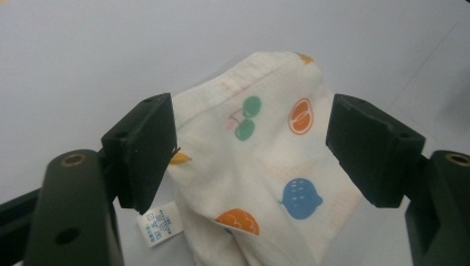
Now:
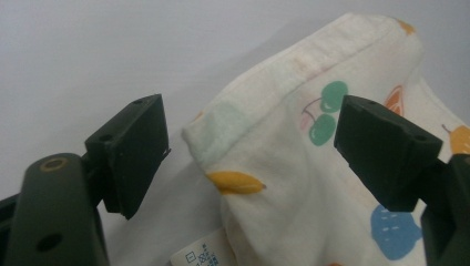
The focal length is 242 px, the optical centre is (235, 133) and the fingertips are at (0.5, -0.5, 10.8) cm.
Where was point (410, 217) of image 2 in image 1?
[313, 189]
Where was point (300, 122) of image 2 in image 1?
[228, 124]
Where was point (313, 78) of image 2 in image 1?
[236, 95]
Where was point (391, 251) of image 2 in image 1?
[298, 213]
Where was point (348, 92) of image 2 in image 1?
[261, 103]
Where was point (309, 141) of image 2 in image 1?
[235, 137]
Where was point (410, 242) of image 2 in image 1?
[313, 207]
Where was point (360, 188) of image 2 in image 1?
[276, 171]
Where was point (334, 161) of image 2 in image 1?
[255, 151]
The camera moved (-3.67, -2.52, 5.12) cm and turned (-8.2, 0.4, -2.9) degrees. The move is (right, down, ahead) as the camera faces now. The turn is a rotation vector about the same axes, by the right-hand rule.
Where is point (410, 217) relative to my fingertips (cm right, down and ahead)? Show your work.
Match in image 1: (313, 189)
Lens distortion: small
With the camera's turn undone = (313, 189) rotated by (8.2, -0.4, 2.9) degrees = (307, 157)
Parallax in x = 307 - 410 = -103 px
Pixels from centre = 307 - 235 = 72 px
Depth = (focal length · move right - pixels from centre · move ahead) / parallax = (242 · (-3.67) - 72 · 5.12) / (-103) = (-888.14 - 368.64) / (-103) = -1256.78 / (-103) = 12.2 cm
Right of the camera ≈ 9.0 cm
Down from the camera ≈ 4.3 cm
From the fingertips = (right, down, depth) - fingertips = (9.0, 4.3, 12.2) - (0.5, -0.5, 10.8) = (8.5, 4.8, 1.4) cm
Between the fingers? no
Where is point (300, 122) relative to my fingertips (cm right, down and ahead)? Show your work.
Match in image 1: (228, 124)
Lens distortion: small
With the camera's turn undone = (228, 124) rotated by (8.2, -0.4, 2.9) degrees = (228, 89)
Parallax in x = 228 - 300 = -72 px
Pixels from centre = 228 - 235 = -7 px
Depth = (focal length · move right - pixels from centre · move ahead) / parallax = (242 · (-3.67) - (-7) · 5.12) / (-72) = (-888.14 - (-35.84)) / (-72) = -852.3 / (-72) = 11.8 cm
Right of the camera = (x - centre x) · depth / focal length = (300 - 235) · 11.8 / 242 = 3.2 cm
Down from the camera = (y - centre y) · depth / focal length = (122 - 133) · 11.8 / 242 = -0.5 cm
From the fingertips = (right, down, depth) - fingertips = (3.2, -0.5, 11.8) - (0.5, -0.5, 10.8) = (2.7, 0.0, 1.0) cm
Between the fingers? maybe
